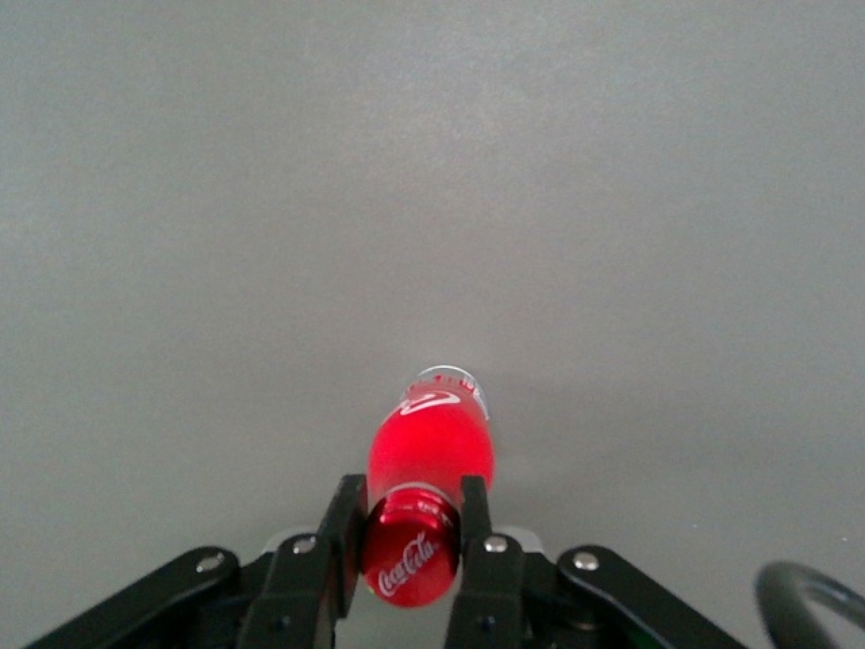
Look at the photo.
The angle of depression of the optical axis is 86 deg.
